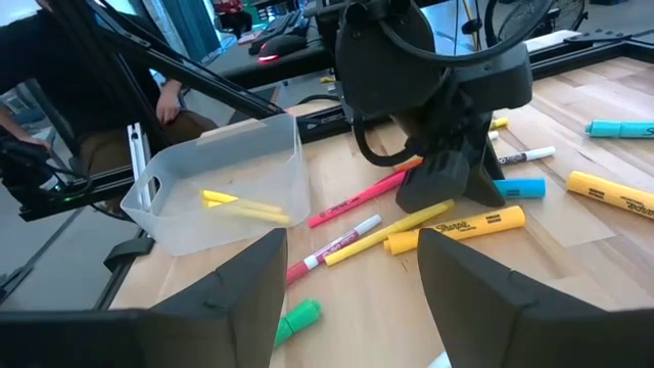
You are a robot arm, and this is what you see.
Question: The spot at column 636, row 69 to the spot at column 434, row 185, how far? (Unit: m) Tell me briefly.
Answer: Somewhere around 0.437 m.

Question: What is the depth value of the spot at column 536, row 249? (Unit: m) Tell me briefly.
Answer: Approximately 0.267 m.

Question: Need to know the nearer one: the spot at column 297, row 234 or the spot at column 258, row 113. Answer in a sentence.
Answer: The nearer one is the spot at column 297, row 234.

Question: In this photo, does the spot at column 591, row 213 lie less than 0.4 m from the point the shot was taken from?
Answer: Yep

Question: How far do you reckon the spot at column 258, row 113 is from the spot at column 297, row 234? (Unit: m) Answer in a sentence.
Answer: I'd say 0.229 m.

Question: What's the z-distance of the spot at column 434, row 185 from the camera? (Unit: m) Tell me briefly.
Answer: 0.242 m or so.

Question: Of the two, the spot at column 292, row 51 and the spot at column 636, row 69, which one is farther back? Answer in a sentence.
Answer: My answer is the spot at column 292, row 51.

